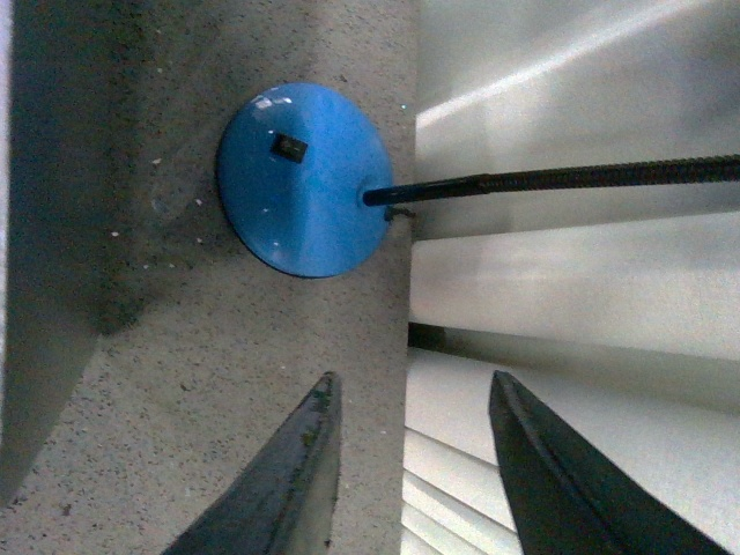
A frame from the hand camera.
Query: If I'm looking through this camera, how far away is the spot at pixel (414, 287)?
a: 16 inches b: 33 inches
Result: a: 16 inches
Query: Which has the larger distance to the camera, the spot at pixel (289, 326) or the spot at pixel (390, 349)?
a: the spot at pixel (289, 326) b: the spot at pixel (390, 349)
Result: b: the spot at pixel (390, 349)
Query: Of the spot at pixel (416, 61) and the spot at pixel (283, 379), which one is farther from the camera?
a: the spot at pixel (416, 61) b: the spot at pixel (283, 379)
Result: a: the spot at pixel (416, 61)
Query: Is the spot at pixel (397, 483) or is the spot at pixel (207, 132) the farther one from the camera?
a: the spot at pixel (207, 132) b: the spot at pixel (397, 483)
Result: b: the spot at pixel (397, 483)
